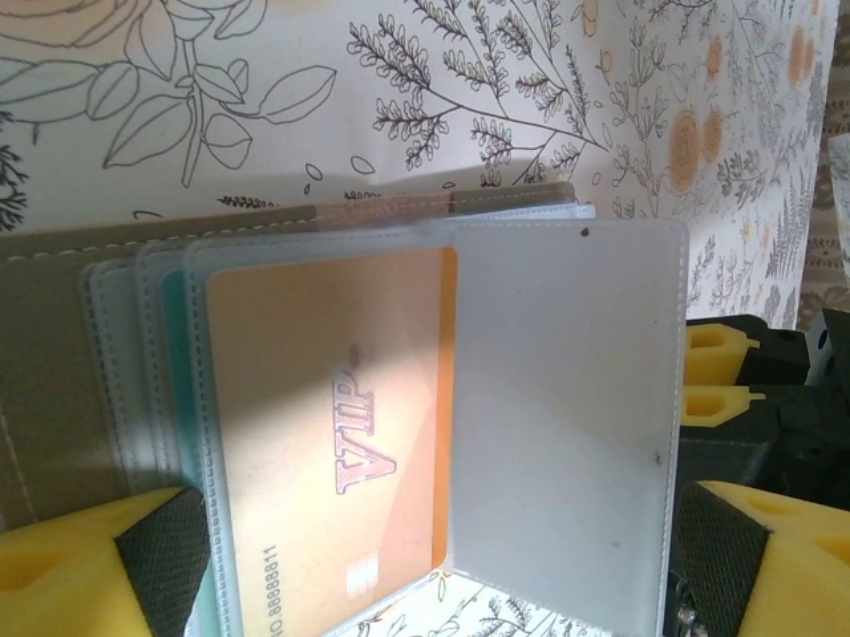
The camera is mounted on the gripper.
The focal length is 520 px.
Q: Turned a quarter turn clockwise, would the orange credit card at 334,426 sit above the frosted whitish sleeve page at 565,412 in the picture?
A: yes
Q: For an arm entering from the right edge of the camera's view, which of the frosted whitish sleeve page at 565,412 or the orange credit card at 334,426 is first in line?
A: the frosted whitish sleeve page
